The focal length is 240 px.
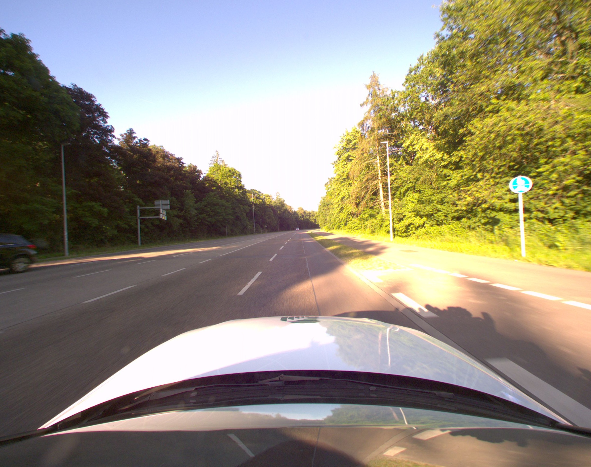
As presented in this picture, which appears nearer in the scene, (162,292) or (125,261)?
(162,292)

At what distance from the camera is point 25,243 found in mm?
10298

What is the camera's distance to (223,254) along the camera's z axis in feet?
48.5

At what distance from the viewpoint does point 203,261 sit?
1168 centimetres

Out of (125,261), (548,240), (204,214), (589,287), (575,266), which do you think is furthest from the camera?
(204,214)

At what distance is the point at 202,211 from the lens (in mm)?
43397

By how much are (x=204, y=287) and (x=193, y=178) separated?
140 feet

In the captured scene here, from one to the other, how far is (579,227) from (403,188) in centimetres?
2002

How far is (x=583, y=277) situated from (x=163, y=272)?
39.7ft

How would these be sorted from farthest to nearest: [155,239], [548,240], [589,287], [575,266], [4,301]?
1. [155,239]
2. [548,240]
3. [575,266]
4. [4,301]
5. [589,287]

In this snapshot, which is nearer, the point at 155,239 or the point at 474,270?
the point at 474,270

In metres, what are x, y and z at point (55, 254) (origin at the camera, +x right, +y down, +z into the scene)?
(-11.12, 0.94, 11.04)

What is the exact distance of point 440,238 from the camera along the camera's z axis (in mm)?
14801

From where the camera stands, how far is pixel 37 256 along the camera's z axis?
10.3m

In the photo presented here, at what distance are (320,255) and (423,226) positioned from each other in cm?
970

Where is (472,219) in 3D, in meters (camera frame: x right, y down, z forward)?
(10.39, -0.82, 13.85)

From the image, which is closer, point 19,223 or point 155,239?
point 19,223

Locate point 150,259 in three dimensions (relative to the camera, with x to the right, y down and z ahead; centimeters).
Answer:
(-799, 140, 1311)

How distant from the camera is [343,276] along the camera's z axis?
24.5ft

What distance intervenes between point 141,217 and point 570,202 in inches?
1372

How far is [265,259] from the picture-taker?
11.7 metres

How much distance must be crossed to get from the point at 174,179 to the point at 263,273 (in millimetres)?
38566

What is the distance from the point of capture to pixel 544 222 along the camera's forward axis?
12409 mm
